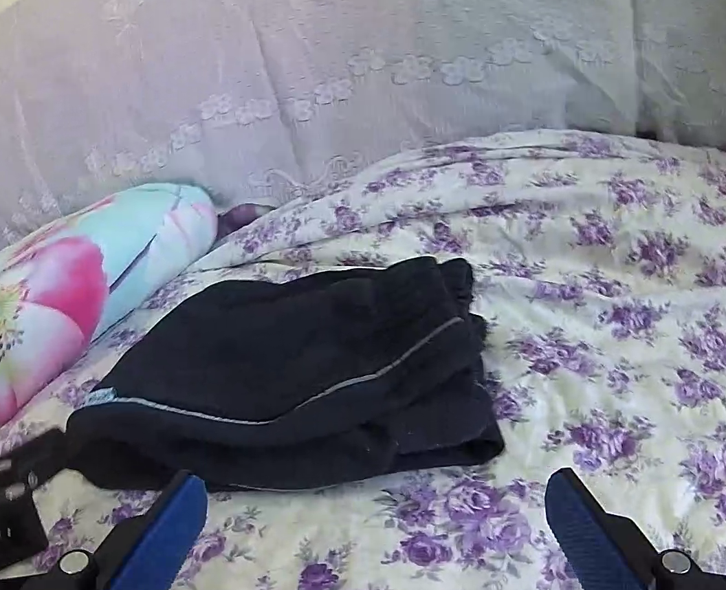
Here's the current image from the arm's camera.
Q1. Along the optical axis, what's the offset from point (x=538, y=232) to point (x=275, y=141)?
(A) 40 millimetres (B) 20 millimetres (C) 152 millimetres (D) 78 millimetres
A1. (C)

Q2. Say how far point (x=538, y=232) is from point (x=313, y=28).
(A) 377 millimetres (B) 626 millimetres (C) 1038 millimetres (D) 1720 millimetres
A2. (A)

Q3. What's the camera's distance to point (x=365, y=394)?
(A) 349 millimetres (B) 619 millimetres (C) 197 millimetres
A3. (C)

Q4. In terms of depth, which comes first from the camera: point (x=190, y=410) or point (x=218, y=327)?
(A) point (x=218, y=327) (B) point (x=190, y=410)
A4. (B)

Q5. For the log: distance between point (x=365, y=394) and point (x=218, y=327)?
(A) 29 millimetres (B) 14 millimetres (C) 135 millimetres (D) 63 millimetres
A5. (C)

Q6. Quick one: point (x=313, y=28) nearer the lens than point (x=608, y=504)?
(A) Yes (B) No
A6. (B)

